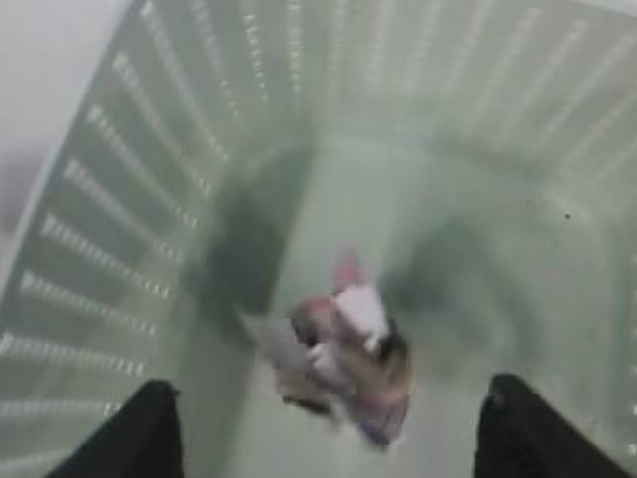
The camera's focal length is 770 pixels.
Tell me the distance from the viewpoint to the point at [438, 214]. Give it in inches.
9.0
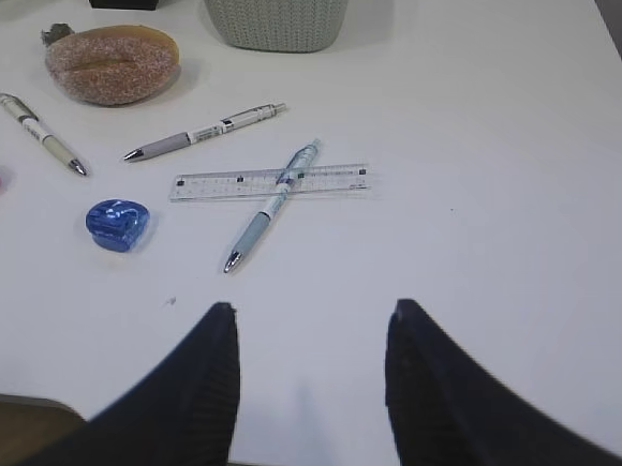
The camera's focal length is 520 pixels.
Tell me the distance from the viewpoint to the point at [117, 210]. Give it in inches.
15.4
